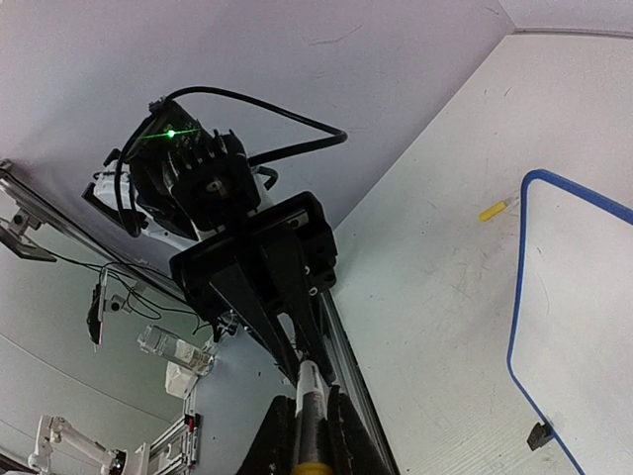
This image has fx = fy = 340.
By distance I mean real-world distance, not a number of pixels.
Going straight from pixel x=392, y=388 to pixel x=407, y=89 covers 23.8 in.
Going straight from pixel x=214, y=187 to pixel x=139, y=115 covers 24.0 in.
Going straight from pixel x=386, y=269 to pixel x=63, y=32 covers 31.7 in.
